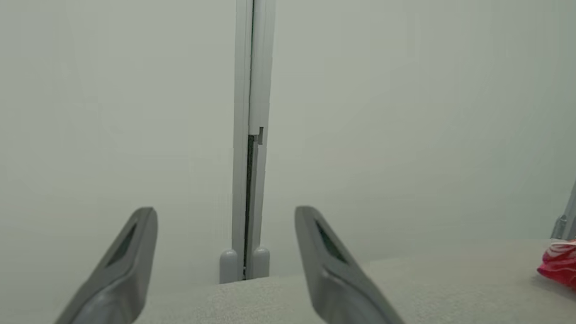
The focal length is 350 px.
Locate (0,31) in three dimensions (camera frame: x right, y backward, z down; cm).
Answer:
(-43.0, -47.1, -20.0)

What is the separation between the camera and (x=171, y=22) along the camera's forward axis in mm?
578

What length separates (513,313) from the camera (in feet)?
1.271

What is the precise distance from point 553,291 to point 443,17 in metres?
0.571

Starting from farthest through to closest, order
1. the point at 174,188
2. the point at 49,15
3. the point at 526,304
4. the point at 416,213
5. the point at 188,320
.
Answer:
the point at 416,213, the point at 174,188, the point at 49,15, the point at 526,304, the point at 188,320

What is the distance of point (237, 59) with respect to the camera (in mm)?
641

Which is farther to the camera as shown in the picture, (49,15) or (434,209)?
(434,209)

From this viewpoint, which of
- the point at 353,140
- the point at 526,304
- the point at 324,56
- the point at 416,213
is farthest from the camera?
the point at 416,213

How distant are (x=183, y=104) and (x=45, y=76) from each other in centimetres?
22.6

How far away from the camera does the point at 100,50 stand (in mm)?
538

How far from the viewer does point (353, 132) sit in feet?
2.542

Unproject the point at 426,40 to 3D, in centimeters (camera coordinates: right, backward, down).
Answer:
(28.2, -79.0, -24.9)

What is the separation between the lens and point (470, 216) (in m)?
0.987

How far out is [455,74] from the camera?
844 mm

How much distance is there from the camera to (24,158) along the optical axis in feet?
1.703

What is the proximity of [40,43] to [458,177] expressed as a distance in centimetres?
93.8

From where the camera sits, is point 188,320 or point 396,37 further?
point 396,37

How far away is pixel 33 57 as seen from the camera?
49.8 centimetres

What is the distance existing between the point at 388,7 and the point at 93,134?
1.990 feet

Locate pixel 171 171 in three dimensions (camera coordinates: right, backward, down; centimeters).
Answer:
(-22.0, -63.3, 1.9)

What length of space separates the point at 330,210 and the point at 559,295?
1.411 feet

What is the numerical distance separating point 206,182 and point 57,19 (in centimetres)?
36.7

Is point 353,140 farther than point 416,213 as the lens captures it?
No
